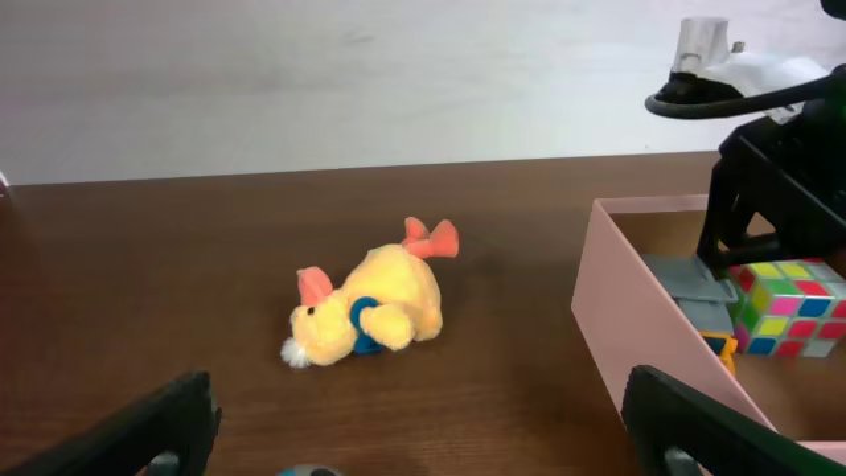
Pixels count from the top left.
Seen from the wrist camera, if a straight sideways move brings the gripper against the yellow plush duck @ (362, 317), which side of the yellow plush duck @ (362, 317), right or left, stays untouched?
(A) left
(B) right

A

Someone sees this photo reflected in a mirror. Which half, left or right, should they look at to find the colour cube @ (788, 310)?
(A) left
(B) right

A

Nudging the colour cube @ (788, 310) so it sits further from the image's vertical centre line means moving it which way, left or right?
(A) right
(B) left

A

